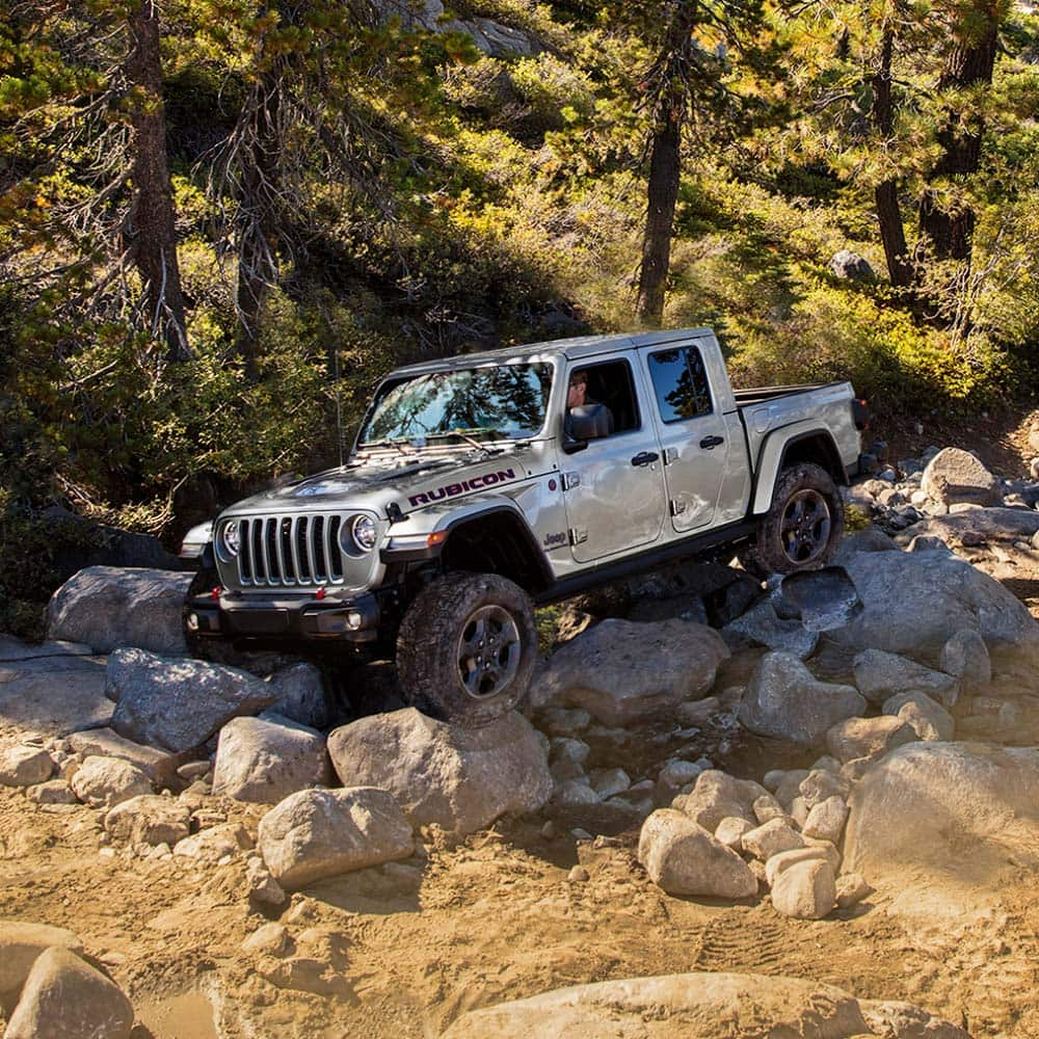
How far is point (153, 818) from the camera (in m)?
5.238
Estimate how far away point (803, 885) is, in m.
4.867
